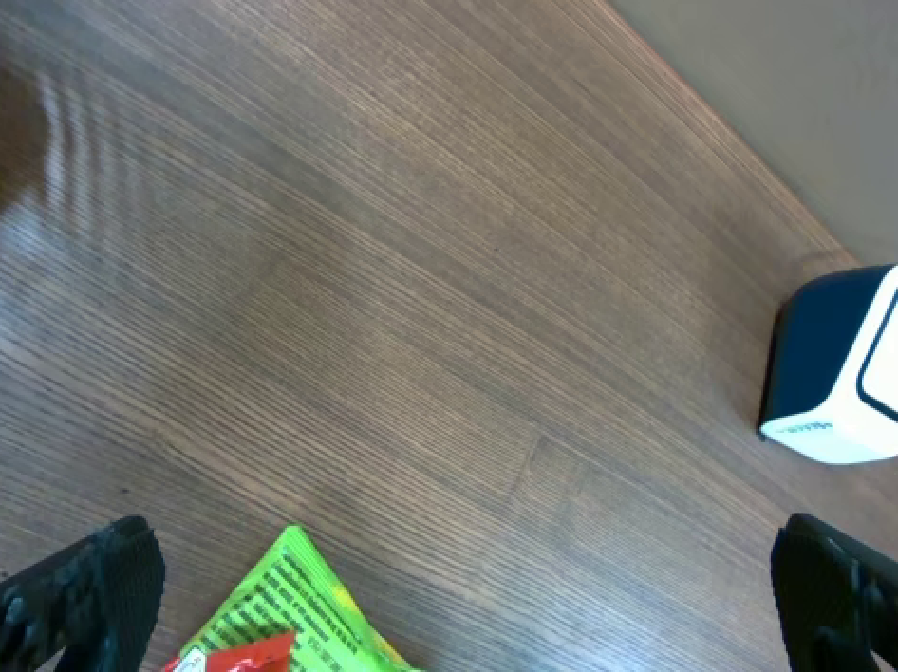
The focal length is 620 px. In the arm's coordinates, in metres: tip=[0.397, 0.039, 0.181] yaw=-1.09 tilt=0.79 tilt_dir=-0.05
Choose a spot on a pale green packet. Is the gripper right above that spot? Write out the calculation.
Pale green packet: at (289, 597)
Going straight down, the gripper lands at: (259, 489)
Gap right in the picture ≈ 0.008 m
Gap up in the picture ≈ -0.038 m
Picture right, in the arm's axes = (cos(yaw), sin(yaw)) = (cos(-1.09), sin(-1.09)) = (0.462, -0.887)
Picture up, in the arm's axes = (-sin(yaw), cos(yaw)) = (0.887, 0.462)
Move = gap right * picture right + gap up * picture up = 0.008 * (0.462, -0.887) + (-0.038) * (0.887, 0.462) = (-0.030, -0.025) m
New position = tip + move = (0.397, 0.039) + (-0.030, -0.025) = (0.367, 0.014) m
Length of the move = sqrt((-0.030)^2 + (-0.025)^2) = 0.039 m
Lined up (within 0.02 m)? 0.039 >= 0.02, so no
